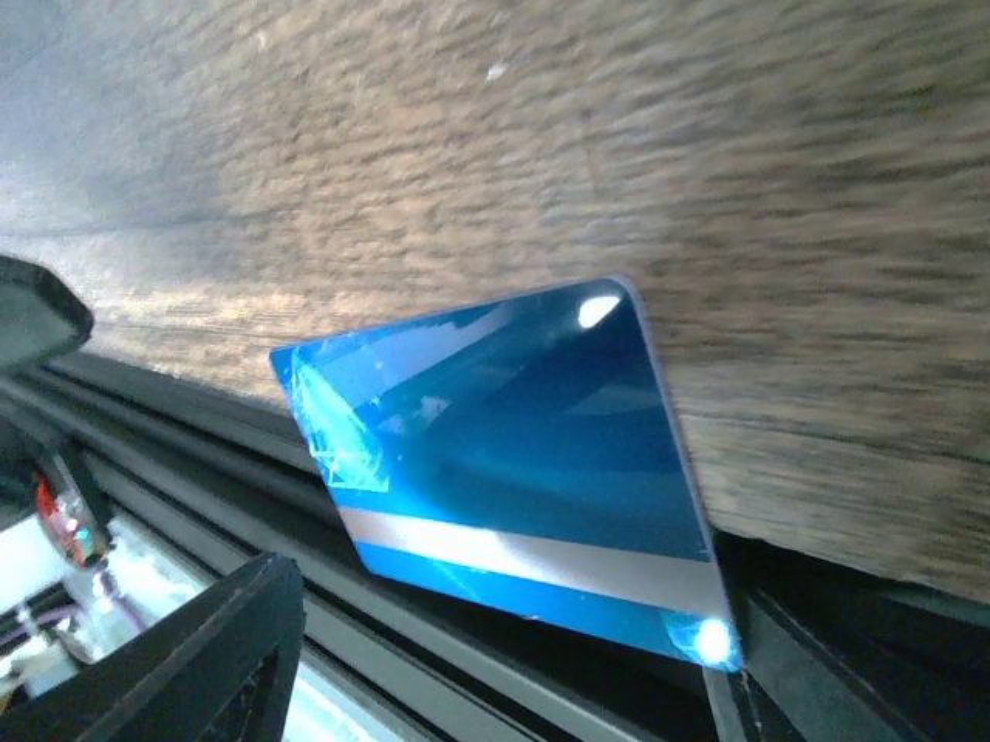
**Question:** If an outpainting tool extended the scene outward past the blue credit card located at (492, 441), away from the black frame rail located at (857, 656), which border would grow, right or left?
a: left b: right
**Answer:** a

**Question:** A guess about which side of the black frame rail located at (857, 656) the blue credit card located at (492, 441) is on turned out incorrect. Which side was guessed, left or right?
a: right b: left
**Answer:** a

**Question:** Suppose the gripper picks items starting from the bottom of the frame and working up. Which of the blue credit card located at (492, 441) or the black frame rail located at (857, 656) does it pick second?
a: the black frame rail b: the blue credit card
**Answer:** b

